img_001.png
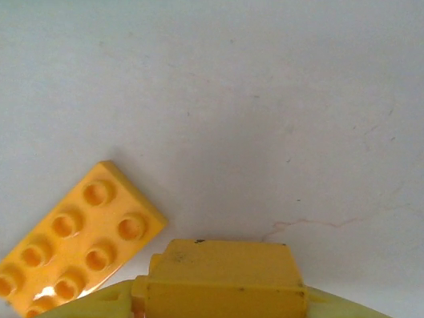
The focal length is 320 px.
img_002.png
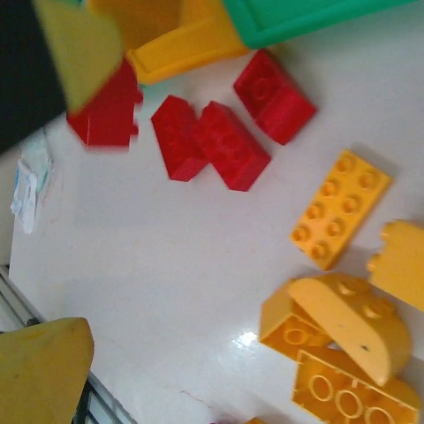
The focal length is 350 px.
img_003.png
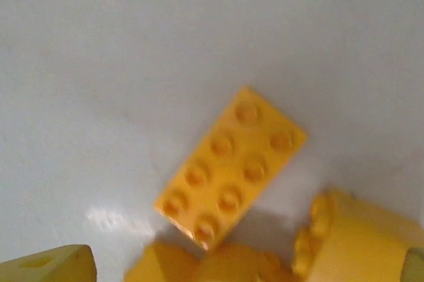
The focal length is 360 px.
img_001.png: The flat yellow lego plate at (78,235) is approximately 3.1 cm in width.
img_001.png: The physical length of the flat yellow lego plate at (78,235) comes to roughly 6.4 cm.
